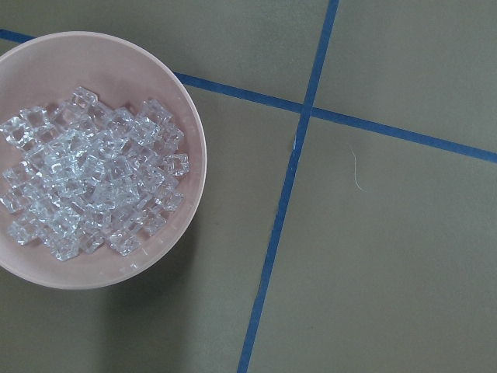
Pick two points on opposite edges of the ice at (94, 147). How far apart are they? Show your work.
Physical size ≈ 14.9 cm
Edge pixels: (94, 93), (94, 249)
Apparent size = 249 - 93 = 156 px
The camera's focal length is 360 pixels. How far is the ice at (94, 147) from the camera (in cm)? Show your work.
Distance = focal length * physical size / apparent size = 360 * 14.9 / 156 = 34.4 cm
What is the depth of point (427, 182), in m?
0.383
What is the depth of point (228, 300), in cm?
37.6
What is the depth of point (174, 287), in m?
0.374
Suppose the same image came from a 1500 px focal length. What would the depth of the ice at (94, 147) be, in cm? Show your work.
Distance = focal length * physical size / apparent size = 1500 * 14.9 / 156 = 143.3 cm
